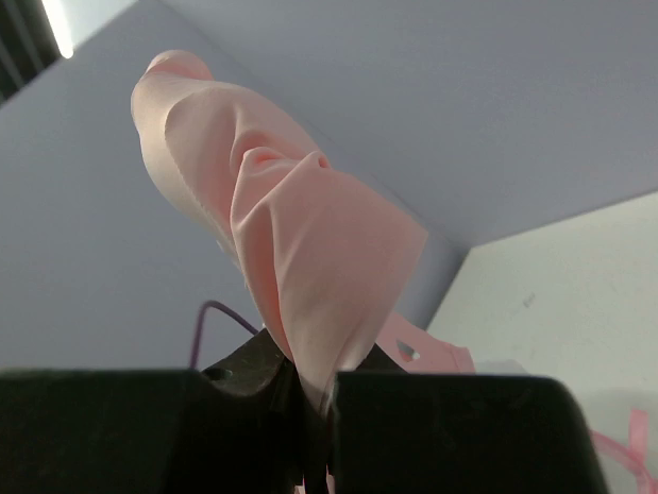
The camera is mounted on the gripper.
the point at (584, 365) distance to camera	48.1cm
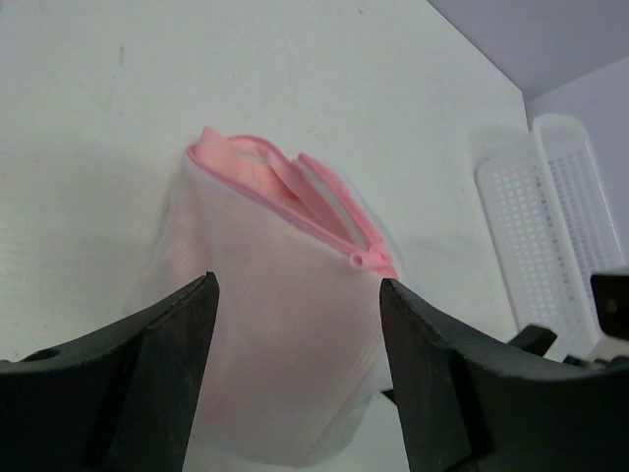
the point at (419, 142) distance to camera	48.2cm
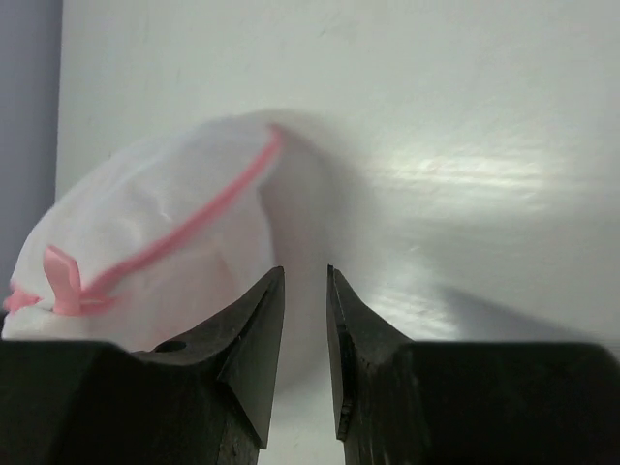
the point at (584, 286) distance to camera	12.8cm
